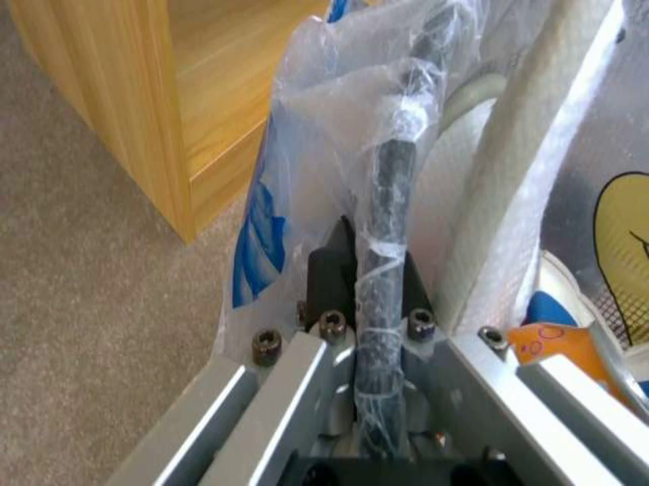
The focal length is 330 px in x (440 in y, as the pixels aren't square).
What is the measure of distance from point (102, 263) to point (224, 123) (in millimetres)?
210

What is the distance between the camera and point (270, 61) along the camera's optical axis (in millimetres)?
535

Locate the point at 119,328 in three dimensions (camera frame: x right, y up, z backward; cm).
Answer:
(-24.8, -7.7, -39.9)

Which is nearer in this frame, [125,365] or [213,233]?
[125,365]

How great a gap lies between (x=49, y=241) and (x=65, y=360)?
0.129 meters

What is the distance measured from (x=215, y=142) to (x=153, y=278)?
0.158 metres

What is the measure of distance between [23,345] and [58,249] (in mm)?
97

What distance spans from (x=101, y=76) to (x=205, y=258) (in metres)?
0.205

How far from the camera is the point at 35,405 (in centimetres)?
34.8

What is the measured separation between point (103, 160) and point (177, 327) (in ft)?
0.774

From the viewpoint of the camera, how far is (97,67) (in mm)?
383

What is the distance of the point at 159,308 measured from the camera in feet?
1.376

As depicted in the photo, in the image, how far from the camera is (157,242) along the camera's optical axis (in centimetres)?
45.5

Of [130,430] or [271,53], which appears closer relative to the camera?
[130,430]

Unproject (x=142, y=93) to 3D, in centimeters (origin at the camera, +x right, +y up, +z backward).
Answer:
(-18.7, 11.7, -33.8)

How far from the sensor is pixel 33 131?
1.579 ft

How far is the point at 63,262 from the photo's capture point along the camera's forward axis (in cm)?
41.5

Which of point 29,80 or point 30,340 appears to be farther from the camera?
point 29,80

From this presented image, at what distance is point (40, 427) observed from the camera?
13.44 inches

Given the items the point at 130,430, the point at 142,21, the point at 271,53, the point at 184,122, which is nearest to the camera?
the point at 142,21

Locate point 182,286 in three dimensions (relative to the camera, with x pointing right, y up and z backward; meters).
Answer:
(-0.188, -0.042, -0.438)

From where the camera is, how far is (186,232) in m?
0.450

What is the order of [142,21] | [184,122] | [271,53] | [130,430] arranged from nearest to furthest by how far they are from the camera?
[142,21] → [130,430] → [184,122] → [271,53]
